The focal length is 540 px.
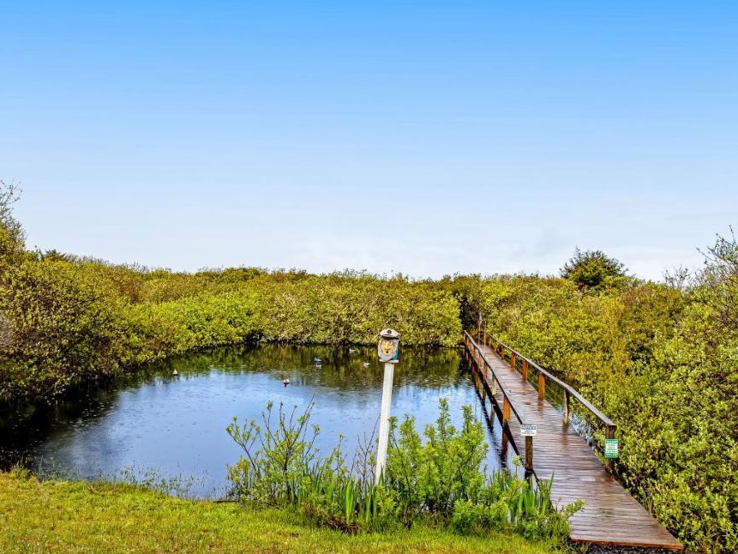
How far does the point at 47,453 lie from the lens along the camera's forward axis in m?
13.0

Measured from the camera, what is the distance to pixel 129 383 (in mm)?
22501

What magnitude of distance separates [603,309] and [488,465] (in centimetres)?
1349

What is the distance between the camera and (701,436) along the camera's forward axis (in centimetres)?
837

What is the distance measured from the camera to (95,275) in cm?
2449

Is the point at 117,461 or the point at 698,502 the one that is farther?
the point at 117,461

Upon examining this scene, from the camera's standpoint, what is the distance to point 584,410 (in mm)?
15306

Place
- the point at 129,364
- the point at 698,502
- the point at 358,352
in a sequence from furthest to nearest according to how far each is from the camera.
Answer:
the point at 358,352 > the point at 129,364 > the point at 698,502

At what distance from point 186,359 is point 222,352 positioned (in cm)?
418

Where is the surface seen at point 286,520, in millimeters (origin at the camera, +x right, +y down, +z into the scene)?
(-1276, 3800, 8268)

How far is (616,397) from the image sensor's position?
12.2m

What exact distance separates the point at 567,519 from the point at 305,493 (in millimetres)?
4138

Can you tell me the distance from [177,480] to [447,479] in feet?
20.2

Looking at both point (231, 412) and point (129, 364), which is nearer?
point (231, 412)

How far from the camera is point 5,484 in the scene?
9525mm

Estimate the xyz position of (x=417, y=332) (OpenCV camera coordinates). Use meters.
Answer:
(3.62, 4.13, 39.46)

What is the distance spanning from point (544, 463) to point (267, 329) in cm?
3085

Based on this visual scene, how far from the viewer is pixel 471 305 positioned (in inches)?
1748

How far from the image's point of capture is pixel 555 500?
29.9 ft

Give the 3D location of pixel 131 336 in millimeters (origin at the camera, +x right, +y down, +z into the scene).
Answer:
(-11196, 2880, 25792)

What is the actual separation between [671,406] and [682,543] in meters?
2.87

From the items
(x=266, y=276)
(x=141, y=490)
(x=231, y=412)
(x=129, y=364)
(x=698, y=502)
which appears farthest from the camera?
(x=266, y=276)

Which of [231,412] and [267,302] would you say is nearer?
[231,412]
